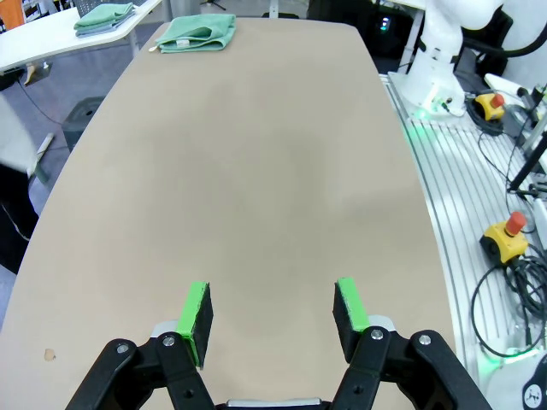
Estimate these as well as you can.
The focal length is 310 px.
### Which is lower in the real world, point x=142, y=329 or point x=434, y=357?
Point x=142, y=329

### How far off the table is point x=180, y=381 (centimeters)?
24.5 centimetres

